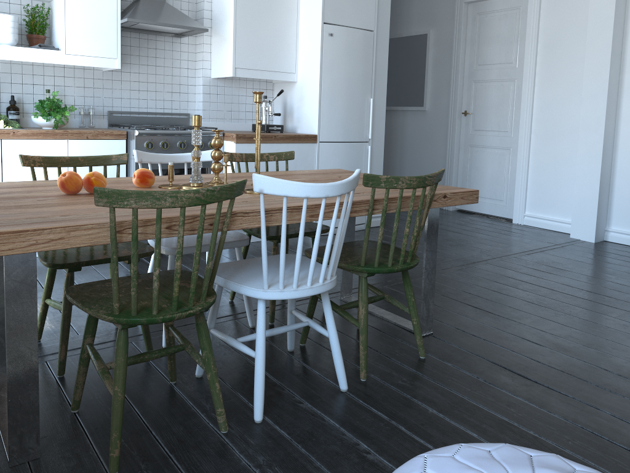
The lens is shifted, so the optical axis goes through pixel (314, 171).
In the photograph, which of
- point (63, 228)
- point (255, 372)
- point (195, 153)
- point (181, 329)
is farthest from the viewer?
point (181, 329)

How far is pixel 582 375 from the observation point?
2240 millimetres

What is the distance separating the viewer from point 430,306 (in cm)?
261

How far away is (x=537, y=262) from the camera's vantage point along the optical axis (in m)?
4.06

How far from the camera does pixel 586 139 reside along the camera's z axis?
484 cm

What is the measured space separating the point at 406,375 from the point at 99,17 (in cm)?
320

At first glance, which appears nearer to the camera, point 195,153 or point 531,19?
point 195,153

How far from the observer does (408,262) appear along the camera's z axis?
2237 millimetres

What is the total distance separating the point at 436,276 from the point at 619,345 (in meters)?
1.23

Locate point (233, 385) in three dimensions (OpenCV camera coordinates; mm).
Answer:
(-311, 812, 2064)

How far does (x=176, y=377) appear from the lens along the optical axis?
6.78 feet

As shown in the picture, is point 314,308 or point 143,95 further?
point 143,95

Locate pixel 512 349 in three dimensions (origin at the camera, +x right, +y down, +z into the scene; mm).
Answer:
(903, 813, 2481)

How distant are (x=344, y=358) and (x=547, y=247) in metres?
2.87

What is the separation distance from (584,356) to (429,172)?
13.8 feet

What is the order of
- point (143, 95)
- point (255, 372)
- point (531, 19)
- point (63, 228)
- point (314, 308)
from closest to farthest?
point (63, 228), point (255, 372), point (314, 308), point (143, 95), point (531, 19)

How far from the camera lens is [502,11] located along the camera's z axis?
5.76 meters

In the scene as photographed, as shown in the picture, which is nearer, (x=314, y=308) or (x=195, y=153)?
(x=195, y=153)

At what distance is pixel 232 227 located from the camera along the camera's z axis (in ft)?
5.71

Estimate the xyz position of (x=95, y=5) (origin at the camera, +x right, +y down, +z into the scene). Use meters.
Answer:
(-1.57, -1.18, 3.86)

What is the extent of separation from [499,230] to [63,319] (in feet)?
13.7

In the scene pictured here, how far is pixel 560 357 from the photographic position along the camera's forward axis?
2.41m

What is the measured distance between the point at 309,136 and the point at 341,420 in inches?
115
